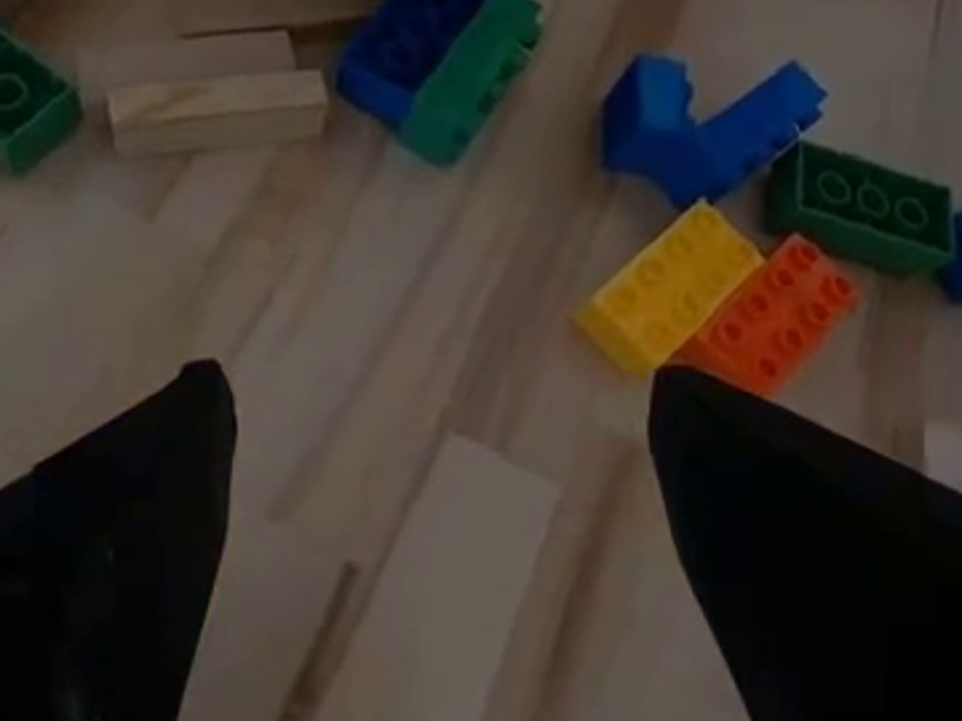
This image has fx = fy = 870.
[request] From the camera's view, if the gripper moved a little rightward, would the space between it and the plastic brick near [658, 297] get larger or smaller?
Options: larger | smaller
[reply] smaller
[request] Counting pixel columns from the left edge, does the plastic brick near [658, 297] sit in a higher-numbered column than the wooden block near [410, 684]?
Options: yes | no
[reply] yes
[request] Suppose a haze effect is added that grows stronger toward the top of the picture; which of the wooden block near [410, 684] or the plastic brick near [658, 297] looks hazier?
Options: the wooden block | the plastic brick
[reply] the plastic brick
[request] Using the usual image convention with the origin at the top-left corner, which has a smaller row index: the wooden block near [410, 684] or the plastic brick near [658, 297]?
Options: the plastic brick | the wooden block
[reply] the plastic brick
